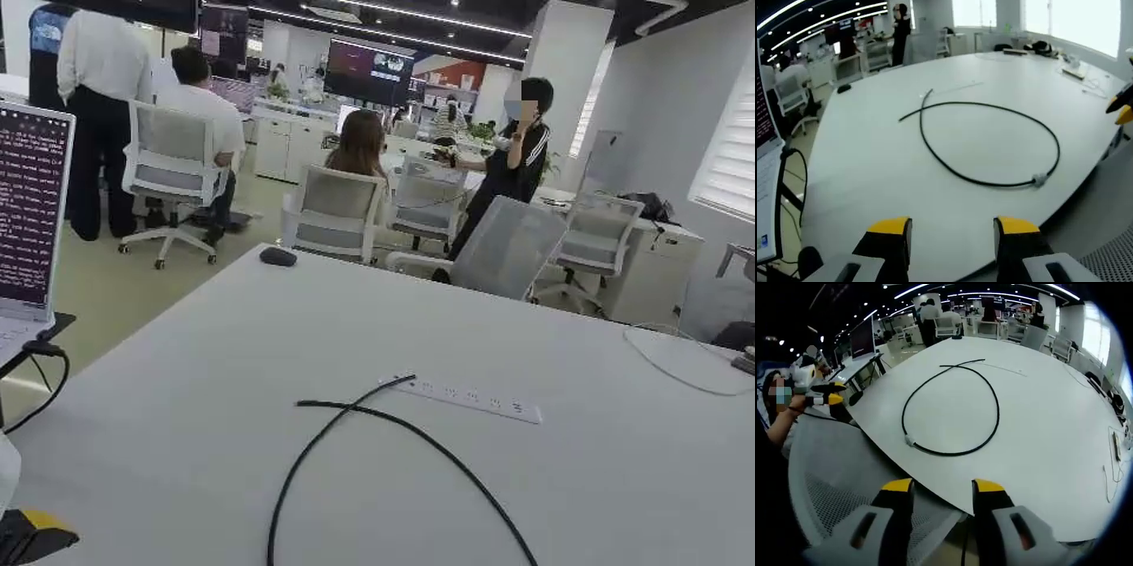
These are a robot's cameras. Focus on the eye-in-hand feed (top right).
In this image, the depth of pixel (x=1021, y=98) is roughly 58.7 cm.
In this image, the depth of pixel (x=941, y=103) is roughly 59.4 cm.
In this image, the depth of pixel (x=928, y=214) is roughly 27.9 cm.
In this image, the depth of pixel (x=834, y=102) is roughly 76.6 cm.
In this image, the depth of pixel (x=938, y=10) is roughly 375.2 cm.
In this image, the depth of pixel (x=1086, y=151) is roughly 34.3 cm.
